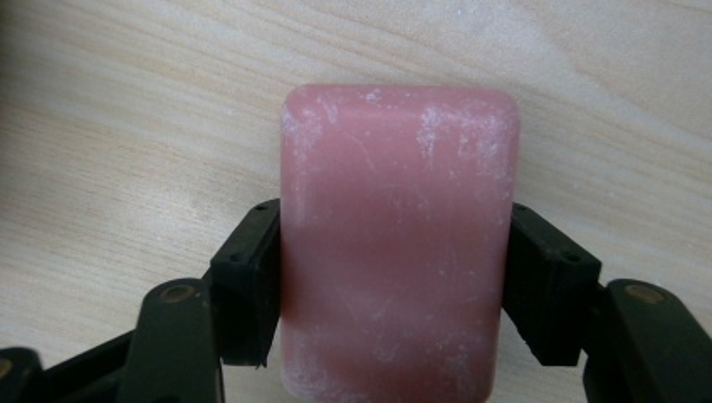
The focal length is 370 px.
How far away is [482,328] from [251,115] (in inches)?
3.26

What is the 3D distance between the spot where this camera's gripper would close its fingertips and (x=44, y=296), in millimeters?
114

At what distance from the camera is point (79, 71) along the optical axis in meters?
0.107

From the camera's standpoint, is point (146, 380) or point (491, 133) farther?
point (491, 133)

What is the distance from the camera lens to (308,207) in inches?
2.85

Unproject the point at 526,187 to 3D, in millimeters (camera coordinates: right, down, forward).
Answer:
(51, -4, 107)

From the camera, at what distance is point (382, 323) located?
74 mm

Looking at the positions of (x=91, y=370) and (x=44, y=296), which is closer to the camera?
(x=91, y=370)

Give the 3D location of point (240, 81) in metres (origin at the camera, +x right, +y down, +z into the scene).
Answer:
(-0.033, -0.035, 0.105)

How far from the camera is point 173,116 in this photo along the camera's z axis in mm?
107

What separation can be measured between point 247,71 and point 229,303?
6.8cm

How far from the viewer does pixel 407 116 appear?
0.224 feet

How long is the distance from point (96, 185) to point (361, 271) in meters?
0.092

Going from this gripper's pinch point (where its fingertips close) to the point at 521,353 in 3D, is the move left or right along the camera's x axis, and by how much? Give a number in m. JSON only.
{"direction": "right", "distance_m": 0.041}

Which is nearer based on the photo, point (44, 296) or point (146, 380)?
point (146, 380)

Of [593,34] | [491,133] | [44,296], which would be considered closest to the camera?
[491,133]

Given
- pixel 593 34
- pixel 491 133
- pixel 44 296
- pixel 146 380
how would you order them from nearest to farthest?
pixel 146 380 → pixel 491 133 → pixel 593 34 → pixel 44 296

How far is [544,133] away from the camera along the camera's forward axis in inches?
4.10

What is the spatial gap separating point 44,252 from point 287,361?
9.6 cm

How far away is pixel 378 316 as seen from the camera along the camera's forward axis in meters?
0.074

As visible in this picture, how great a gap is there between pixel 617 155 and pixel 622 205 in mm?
15

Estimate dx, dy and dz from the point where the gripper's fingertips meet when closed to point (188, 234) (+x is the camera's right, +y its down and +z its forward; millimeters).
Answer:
(-61, 2, 1)

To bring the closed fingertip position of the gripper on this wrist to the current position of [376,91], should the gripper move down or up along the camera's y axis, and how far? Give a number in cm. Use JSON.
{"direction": "up", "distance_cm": 3.0}

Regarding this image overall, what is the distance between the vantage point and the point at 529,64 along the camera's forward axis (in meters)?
0.101

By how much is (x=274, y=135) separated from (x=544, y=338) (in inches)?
3.33

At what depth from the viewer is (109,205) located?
113mm

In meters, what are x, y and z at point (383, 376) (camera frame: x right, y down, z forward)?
(0.006, 0.036, 0.076)
